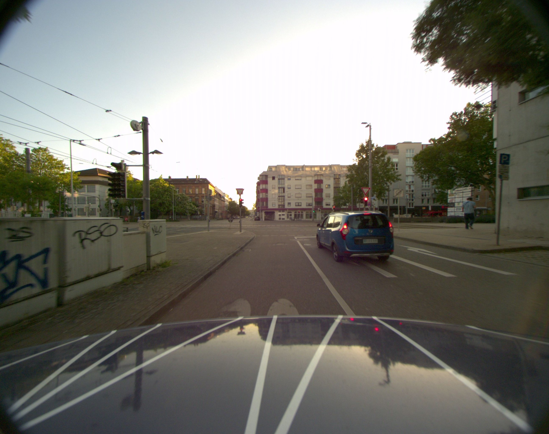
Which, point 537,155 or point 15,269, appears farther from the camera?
point 537,155

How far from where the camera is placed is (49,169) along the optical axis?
4064 cm

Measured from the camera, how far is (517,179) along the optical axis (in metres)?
8.74

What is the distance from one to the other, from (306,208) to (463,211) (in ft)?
160

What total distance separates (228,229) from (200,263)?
1526cm

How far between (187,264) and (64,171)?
54.0m

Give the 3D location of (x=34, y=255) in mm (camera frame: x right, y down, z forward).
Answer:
(-3386, 513, 2711)

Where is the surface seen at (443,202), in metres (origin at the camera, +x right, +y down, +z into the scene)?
(43.09, -4.38, 49.45)

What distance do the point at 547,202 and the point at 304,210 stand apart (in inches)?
2110

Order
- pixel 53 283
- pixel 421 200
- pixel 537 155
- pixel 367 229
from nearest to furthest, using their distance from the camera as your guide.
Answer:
pixel 53 283 → pixel 367 229 → pixel 537 155 → pixel 421 200

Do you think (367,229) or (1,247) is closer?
(1,247)

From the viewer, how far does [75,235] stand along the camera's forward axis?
328cm

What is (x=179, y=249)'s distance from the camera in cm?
926

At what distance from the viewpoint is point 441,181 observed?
143 feet

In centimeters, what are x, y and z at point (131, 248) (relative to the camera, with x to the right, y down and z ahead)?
(-348, 70, 464)

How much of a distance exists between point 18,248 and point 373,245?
682 centimetres

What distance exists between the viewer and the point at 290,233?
58.7ft

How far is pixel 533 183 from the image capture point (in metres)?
8.18

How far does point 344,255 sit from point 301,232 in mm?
13285

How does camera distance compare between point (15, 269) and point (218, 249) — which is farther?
point (218, 249)

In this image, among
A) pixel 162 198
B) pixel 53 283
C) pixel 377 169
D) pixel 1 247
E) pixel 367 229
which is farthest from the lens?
pixel 162 198

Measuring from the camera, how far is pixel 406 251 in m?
8.58

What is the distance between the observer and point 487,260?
21.5 feet
